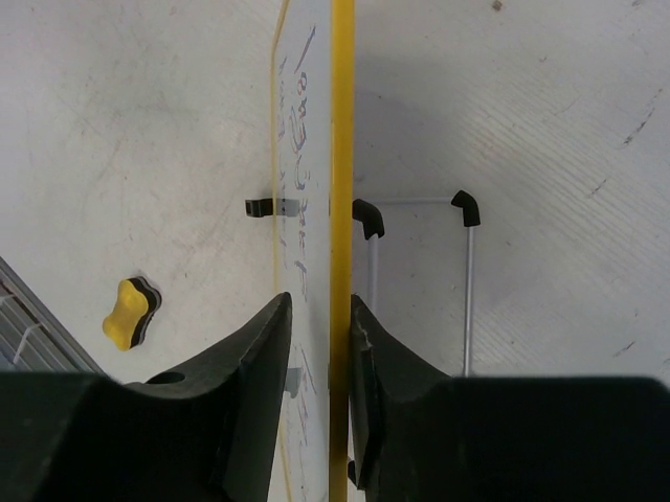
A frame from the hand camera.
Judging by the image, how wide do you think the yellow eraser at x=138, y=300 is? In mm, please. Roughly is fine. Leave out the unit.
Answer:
36
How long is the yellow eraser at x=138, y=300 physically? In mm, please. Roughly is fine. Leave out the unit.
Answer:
71
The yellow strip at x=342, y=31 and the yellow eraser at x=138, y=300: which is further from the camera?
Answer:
yellow eraser
